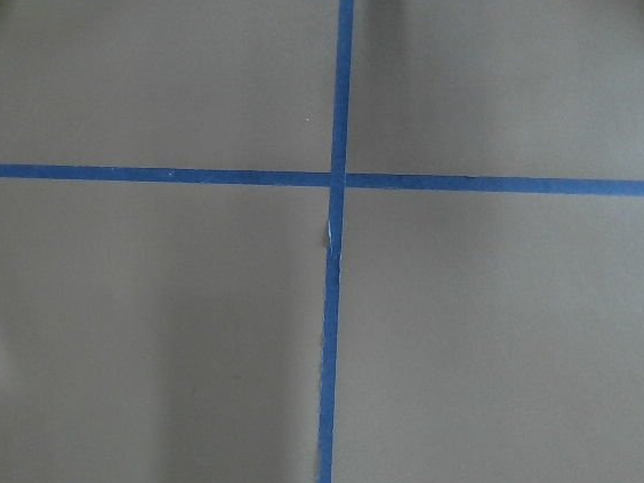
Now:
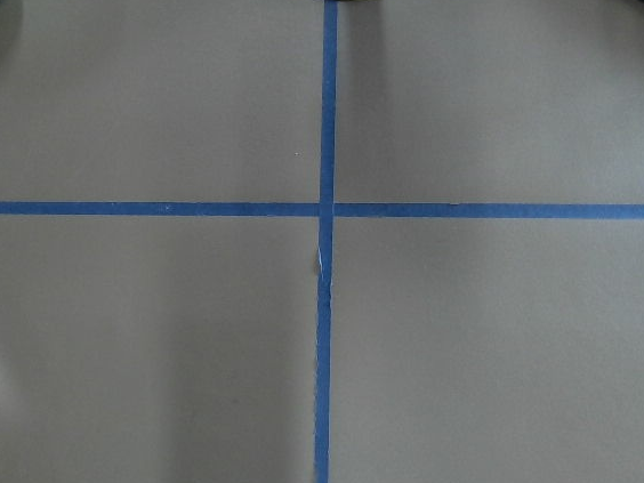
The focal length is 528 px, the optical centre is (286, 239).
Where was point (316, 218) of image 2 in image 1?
[327, 189]
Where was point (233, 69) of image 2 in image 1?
[242, 28]
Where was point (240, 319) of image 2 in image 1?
[244, 292]
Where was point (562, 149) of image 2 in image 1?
[588, 121]
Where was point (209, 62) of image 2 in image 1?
[217, 20]
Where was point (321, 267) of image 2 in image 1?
[330, 240]
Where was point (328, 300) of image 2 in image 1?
[337, 275]
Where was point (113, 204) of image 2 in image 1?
[113, 169]
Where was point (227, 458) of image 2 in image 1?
[228, 435]
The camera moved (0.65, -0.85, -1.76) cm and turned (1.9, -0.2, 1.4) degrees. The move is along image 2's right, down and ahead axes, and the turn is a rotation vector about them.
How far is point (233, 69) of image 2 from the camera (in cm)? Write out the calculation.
Match in image 1: (242, 28)
Lens distortion: small
Without the rotation = (242, 28) rotated by (-1.9, 0.2, -1.4) degrees = (240, 49)
Parallax in y = 49 - 69 = -20 px
Pixels from centre = 49 - 239 = -190 px
Depth = (focal length × move down - pixels from centre × move ahead) / parallax = (528 × (-0.85) - (-190) × (-1.76)) / (-20) = (-448.8 - 334.4) / (-20) = -783.2 / (-20) = 39.2 cm
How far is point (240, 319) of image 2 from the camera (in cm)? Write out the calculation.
Match in image 1: (244, 292)
Lens distortion: small
Without the rotation = (244, 292) rotated by (-1.9, 0.2, -1.4) degrees = (247, 311)
Parallax in y = 311 - 319 = -8 px, too small to triangulate
Depth by eye ≈ 38.2 cm
